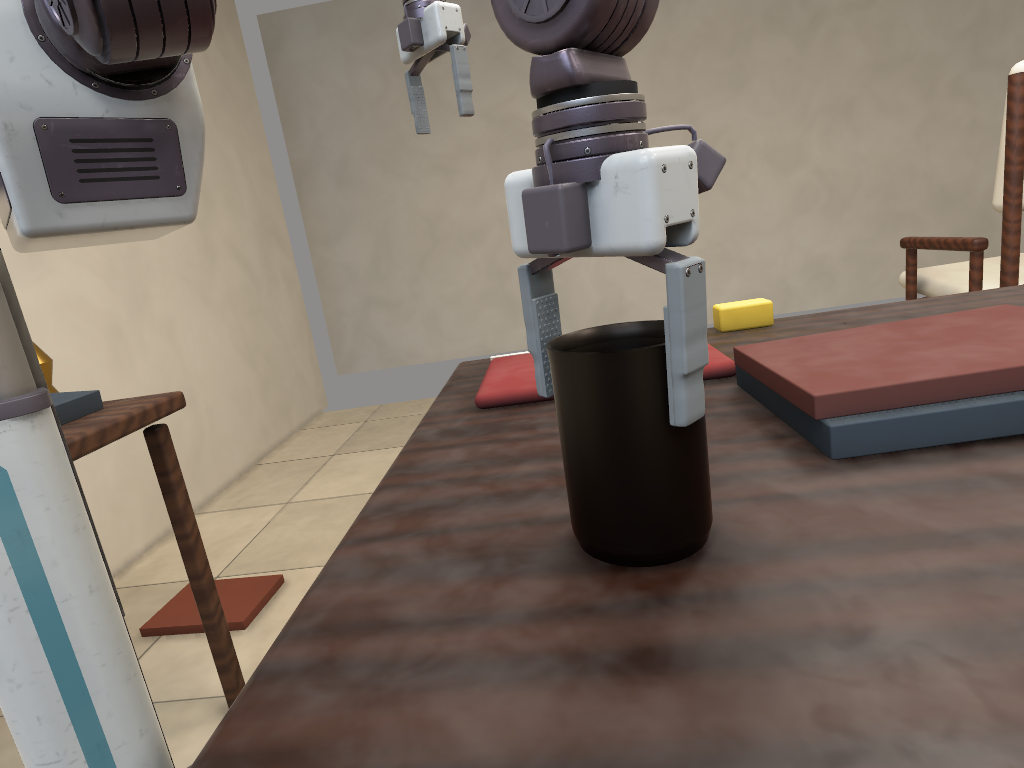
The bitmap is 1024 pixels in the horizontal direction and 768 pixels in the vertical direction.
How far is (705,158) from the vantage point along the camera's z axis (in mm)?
368

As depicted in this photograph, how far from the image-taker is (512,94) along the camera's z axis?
4.949 m

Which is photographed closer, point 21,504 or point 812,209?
point 21,504

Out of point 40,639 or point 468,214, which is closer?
point 40,639

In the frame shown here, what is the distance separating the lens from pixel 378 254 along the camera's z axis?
5.327m

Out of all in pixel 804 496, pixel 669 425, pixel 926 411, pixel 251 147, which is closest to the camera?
pixel 669 425

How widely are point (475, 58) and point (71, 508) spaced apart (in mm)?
5135

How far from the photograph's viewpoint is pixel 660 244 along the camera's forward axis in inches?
12.10

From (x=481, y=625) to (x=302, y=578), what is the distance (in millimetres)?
1875

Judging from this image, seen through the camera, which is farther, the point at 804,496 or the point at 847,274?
the point at 847,274

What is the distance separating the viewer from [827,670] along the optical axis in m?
0.275

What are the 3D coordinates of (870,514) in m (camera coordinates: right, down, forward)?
(0.237, 0.086, 0.398)

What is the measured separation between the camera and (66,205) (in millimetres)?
551

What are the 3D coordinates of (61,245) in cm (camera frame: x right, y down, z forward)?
(-48.7, -15.0, 65.0)

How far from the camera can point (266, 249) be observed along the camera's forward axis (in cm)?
378.4

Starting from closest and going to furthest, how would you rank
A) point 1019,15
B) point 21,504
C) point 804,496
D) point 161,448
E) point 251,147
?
point 804,496
point 21,504
point 161,448
point 251,147
point 1019,15

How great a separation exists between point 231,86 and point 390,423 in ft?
7.346

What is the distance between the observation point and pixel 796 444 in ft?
1.731

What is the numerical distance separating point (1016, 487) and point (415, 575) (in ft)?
1.342

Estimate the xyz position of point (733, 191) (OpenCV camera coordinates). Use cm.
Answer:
(185.5, -161.2, 503.6)

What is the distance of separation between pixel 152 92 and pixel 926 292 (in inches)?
120.16

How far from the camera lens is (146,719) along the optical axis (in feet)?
2.084

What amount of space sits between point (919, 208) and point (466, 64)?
547.0 centimetres
